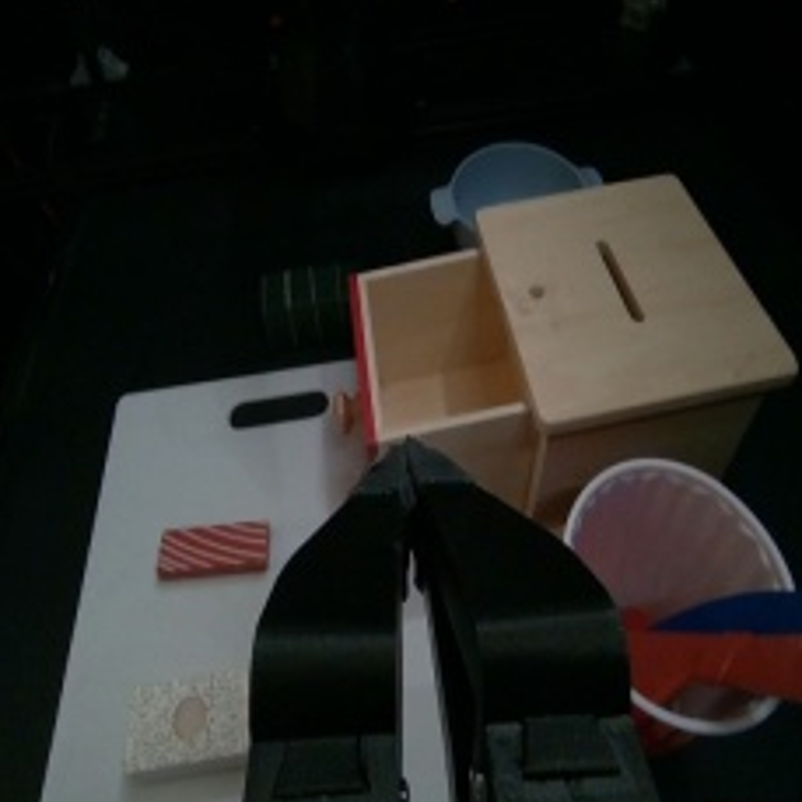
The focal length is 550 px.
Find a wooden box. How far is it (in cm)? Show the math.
Position in the image: (583, 334)
Edge pixels: (362, 415), (754, 295)
Apparent size = sqrt((754 - 362)**2 + (415 - 295)**2) = 410 px
Real size ~ 23.9 cm
Depth = focal length * real size / apparent size = 550 * 23.9 / 410 = 32.1 cm
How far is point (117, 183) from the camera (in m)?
0.645
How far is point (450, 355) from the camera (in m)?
0.424
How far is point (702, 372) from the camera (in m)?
0.298
